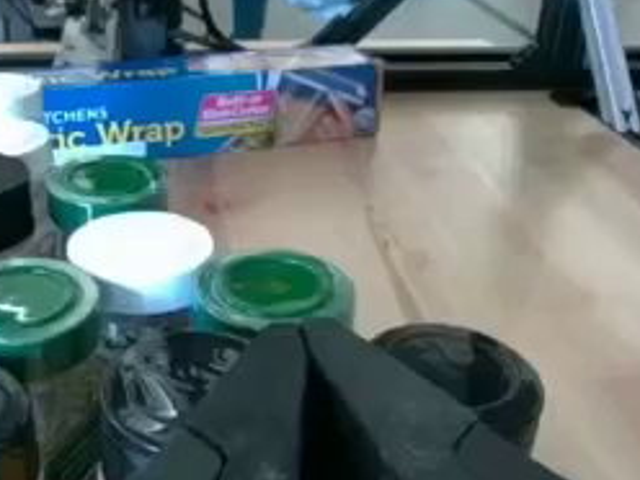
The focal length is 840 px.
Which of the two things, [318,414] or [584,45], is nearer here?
[318,414]

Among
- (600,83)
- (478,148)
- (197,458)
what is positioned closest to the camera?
(197,458)

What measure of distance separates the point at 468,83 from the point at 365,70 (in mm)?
170

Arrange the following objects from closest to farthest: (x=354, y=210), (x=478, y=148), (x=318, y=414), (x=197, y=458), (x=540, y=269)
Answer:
(x=197, y=458) < (x=318, y=414) < (x=540, y=269) < (x=354, y=210) < (x=478, y=148)

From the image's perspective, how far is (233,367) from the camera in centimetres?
8.8

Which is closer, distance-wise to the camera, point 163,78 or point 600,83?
point 163,78

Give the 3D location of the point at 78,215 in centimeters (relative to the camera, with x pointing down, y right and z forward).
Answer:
(-0.8, -8.2, 27.5)

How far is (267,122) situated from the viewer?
598mm

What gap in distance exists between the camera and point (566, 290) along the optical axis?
45.7 centimetres

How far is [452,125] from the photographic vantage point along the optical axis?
2.220 feet

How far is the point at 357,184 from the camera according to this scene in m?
0.561

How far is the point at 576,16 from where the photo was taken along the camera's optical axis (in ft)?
2.407

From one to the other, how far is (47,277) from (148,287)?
0.093 feet

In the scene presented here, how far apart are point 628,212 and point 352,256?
7.57 inches

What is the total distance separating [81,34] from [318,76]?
0.932 feet

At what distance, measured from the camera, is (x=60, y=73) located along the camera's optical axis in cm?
54.8

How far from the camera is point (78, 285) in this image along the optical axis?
0.227 metres

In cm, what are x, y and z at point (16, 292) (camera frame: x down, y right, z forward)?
(1.4, -8.3, 22.0)

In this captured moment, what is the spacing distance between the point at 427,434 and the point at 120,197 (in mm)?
221

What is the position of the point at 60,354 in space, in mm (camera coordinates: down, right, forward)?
(30, -68, 211)

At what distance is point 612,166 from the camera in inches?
24.27

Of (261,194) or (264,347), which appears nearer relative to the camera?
(264,347)

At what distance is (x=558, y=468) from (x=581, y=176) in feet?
1.008
